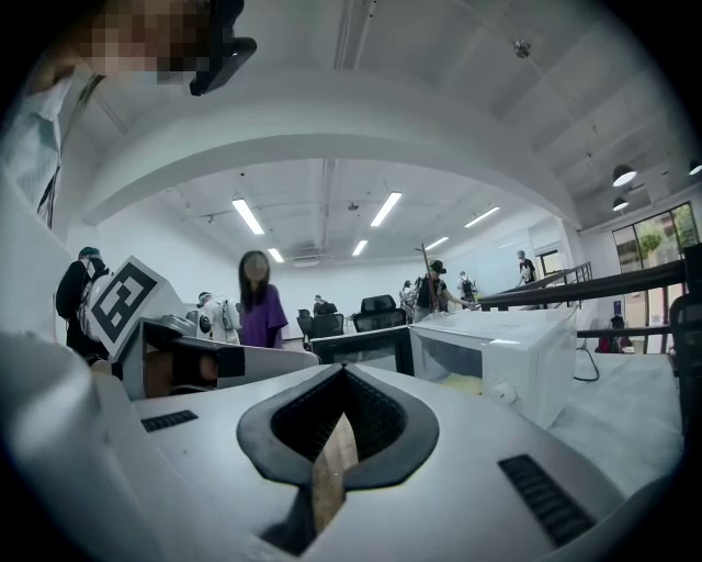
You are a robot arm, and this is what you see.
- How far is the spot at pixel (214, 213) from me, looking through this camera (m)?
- 2.75 m
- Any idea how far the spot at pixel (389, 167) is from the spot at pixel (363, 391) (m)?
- 3.21 m
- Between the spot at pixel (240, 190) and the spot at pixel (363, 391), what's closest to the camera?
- the spot at pixel (363, 391)
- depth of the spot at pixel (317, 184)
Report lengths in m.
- 2.74 m
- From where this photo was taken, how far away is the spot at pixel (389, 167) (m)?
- 2.47 m
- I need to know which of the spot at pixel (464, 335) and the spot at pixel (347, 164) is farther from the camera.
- the spot at pixel (347, 164)
